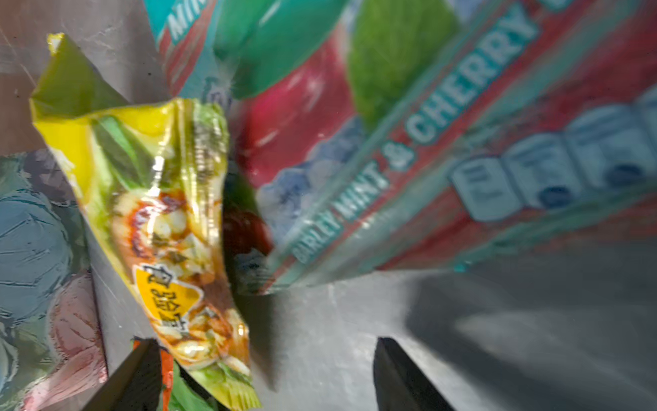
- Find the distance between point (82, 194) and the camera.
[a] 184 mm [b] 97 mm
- [b]
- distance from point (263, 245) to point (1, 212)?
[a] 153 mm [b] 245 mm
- [b]
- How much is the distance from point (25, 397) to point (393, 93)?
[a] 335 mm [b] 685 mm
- [a]
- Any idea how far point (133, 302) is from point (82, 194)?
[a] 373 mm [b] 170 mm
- [b]
